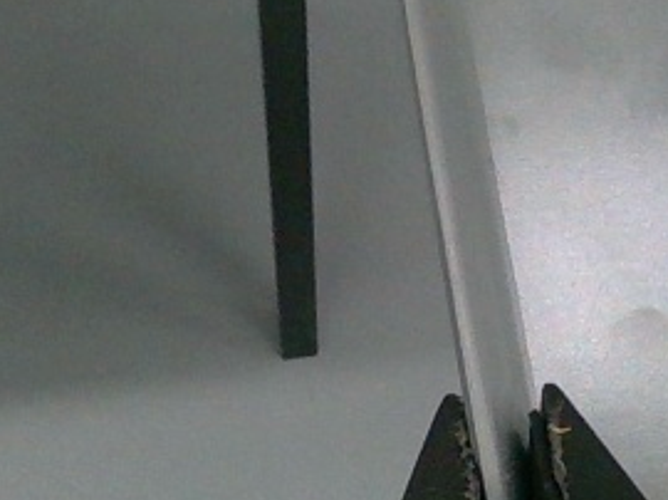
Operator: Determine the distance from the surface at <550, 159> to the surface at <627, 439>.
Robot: 0.033 metres.
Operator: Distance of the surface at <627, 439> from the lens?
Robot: 0.102 metres.
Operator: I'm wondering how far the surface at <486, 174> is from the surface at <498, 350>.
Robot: 0.025 metres.
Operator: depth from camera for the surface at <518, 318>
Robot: 0.106 metres.
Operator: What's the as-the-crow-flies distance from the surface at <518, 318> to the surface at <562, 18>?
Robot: 0.042 metres.
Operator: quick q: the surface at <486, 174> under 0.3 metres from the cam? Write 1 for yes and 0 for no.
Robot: 1
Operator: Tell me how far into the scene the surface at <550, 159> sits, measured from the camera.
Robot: 0.115 metres.
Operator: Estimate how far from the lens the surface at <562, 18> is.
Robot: 0.123 metres.
